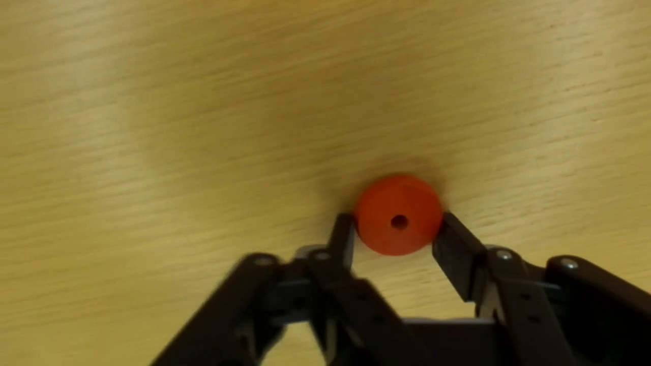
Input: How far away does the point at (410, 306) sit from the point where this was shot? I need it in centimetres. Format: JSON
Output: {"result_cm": 19.2}
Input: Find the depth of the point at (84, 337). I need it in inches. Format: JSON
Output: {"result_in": 7.6}
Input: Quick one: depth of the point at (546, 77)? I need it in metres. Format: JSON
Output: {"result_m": 0.141}
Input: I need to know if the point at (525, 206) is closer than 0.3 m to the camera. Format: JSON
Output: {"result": true}
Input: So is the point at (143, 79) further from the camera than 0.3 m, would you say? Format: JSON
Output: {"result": false}
